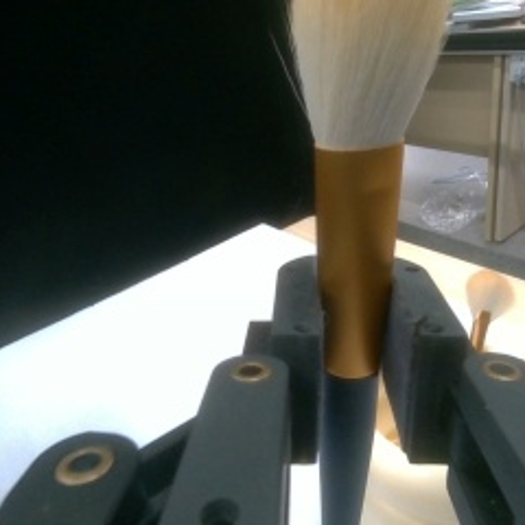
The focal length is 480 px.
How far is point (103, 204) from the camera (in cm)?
100.8
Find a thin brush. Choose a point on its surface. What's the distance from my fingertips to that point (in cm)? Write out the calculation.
Where the fingertips would meet: pixel (341, 290), depth ≈ 11.2 cm
Thin brush: pixel (484, 300), depth ≈ 24.9 cm
Forward = object depth − fingertip depth = 24.9 − 11.2 = 13.7 cm
Right of the fingertips ≈ 8.6 cm
Down from the fingertips ≈ 1.4 cm
Total distance = √(forward² + right² + down²) = √(13.7² + 8.6² + 1.4²) = 16.2 cm
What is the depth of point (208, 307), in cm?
50.4
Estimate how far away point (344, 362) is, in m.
0.092
